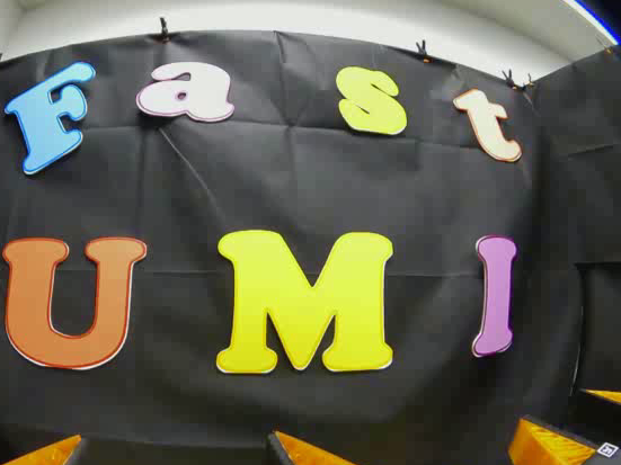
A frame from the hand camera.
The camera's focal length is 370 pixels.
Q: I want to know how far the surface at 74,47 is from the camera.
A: about 30.6 in
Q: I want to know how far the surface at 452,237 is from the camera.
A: about 30.7 in
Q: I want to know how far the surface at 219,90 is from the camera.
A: about 32.9 in
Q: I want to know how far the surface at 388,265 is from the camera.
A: about 29.8 in
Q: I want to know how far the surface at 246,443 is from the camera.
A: about 22.9 in
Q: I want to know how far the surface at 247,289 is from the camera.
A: about 26.2 in
